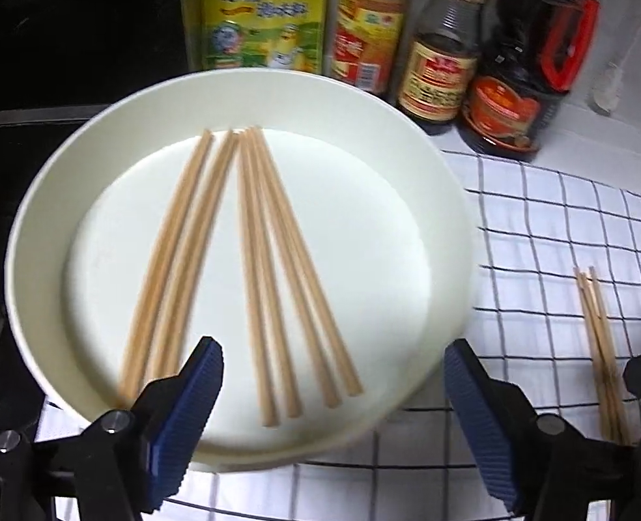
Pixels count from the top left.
Check which of the white bowl at pixel <36, 222> and the point at <187, 105> is farther from the camera. the point at <187, 105>
Taking 10 inches as the threshold, is the point at <357, 496> beyond it from the camera? no
I'm checking: the point at <367, 271> further than 20 inches from the camera? no
Depth of the point at <338, 182> from the viewer? 12.3 inches
depth of the point at <537, 170> 13.7 inches
Where along the depth axis is the point at <194, 153>, counting from the camera? 12.2 inches
what's the real distance the white bowl at pixel <36, 222> to the point at <537, 170> 16.9 inches
Find the distance between the point at <608, 58> and the camera. 13.5 inches
